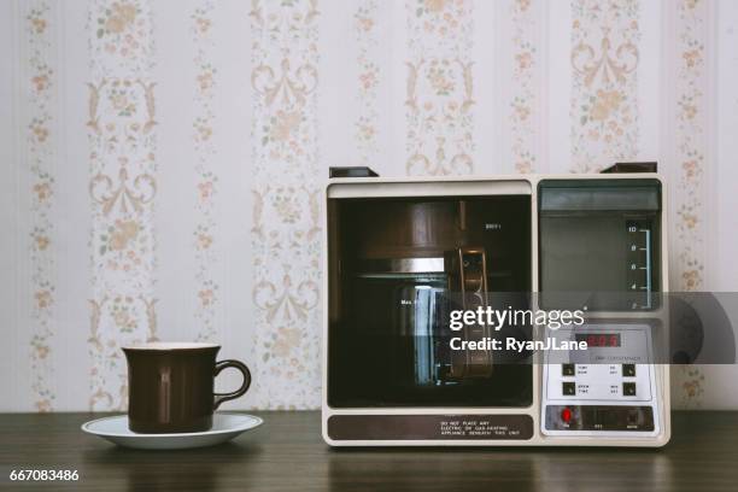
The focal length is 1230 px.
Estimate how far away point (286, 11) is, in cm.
126.8
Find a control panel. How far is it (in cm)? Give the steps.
Position in the image: (601, 382)
Opposite edges: (543, 432), (651, 338)
Span in pixels = sqrt((651 - 543)^2 + (432 - 338)^2) = 143 px
True span ≈ 11.9 cm
Distance = focal length * true span / span in pixels = 1230 * 11.9 / 143 = 102.4 cm
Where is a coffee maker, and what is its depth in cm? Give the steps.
Position in the image: (484, 268)
Opposite edges: (324, 311), (665, 306)
Span in pixels = sqrt((665 - 324)^2 + (311 - 306)^2) = 341 px
True span ≈ 28.6 cm
Distance = focal length * true span / span in pixels = 1230 * 28.6 / 341 = 103.2 cm
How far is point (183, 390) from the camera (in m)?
1.038
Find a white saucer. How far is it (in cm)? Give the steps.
Position in the image: (174, 440)
Opposite edges: (85, 431), (263, 421)
Span in pixels = sqrt((263 - 85)^2 + (431 - 421)^2) = 178 px
True span ≈ 15.1 cm
Distance = focal length * true span / span in pixels = 1230 * 15.1 / 178 = 104.3 cm
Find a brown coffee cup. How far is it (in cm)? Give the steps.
Position in the image: (176, 386)
Opposite edges: (128, 397), (249, 372)
Span in pixels = sqrt((249 - 128)^2 + (397 - 372)^2) = 124 px
True span ≈ 10.5 cm
Distance = focal length * true span / span in pixels = 1230 * 10.5 / 124 = 104.2 cm
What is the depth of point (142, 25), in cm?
127.0
